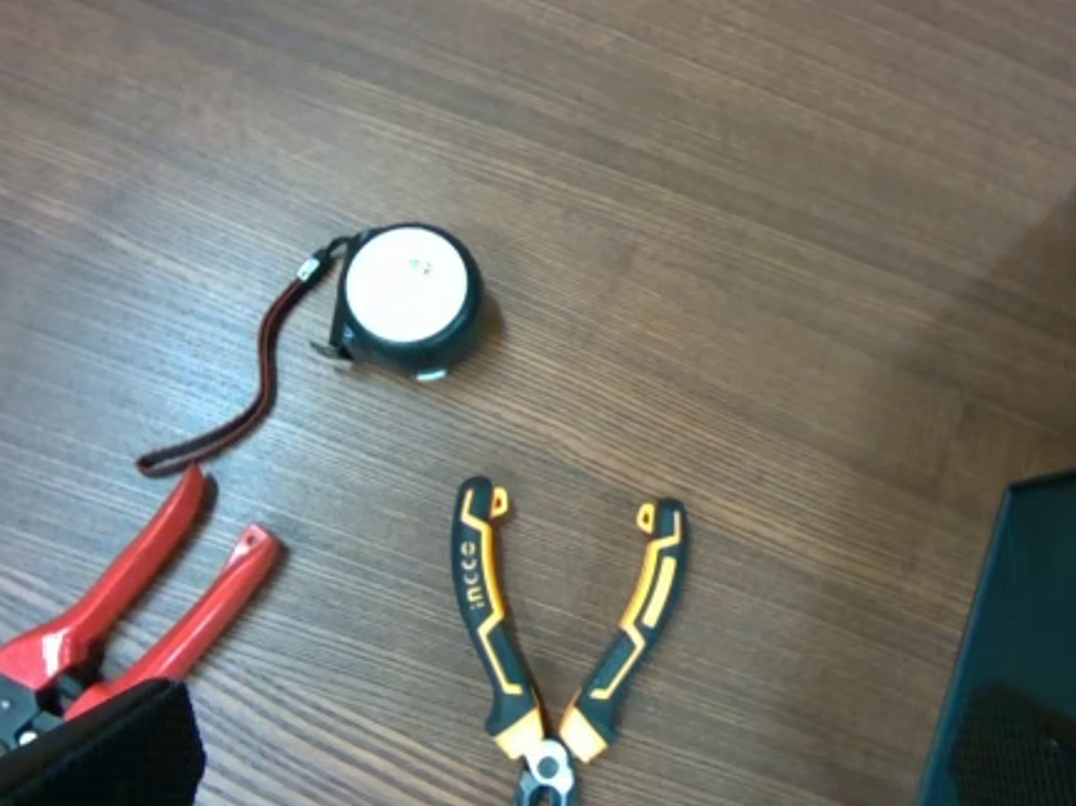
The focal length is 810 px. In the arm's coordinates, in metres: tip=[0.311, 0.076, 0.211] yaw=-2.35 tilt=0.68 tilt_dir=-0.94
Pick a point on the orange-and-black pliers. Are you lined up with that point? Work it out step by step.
Orange-and-black pliers: at (518, 729)
Going straight down, the gripper lands at: (504, 645)
Gap right in the picture ≈ 0.005 m
Gap up in the picture ≈ -0.030 m
Picture right, in the arm's axes = (cos(yaw), sin(yaw)) = (cos(-2.35), sin(-2.35)) = (-0.703, -0.711)
Picture up, in the arm's axes = (-sin(yaw), cos(yaw)) = (0.711, -0.703)
Move = gap right × picture right + gap up × picture up = 0.005 × (-0.703, -0.711) + (-0.030) × (0.711, -0.703) = (-0.025, 0.018) m
Target = tip + move = (0.311, 0.076) + (-0.025, 0.018) = (0.286, 0.094) m
Distance to move = √((-0.025)² + 0.018²) = 0.031 m
Lined up (within 0.02 m)? 0.031 ≥ 0.02, so no
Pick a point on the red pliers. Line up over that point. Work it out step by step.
Red pliers: at (46, 689)
Going straight down, the gripper lands at: (504, 645)
Gap right in the picture ≈ -0.157 m
Gap up in the picture ≈ -0.017 m
Picture right, in the arm's axes = (cos(yaw), sin(yaw)) = (cos(-2.35), sin(-2.35)) = (-0.703, -0.711)
Picture up, in the arm's axes = (-sin(yaw), cos(yaw)) = (0.711, -0.703)
Move = gap right × picture right + gap up × picture up = -0.157 × (-0.703, -0.711) + (-0.017) × (0.711, -0.703) = (0.098, 0.124) m
Target = tip + move = (0.311, 0.076) + (0.098, 0.124) = (0.409, 0.200) m
Distance to move = √(0.098² + 0.124²) = 0.158 m
Lined up to begin with (within 0.02 m)? 0.158 ≥ 0.02, so no
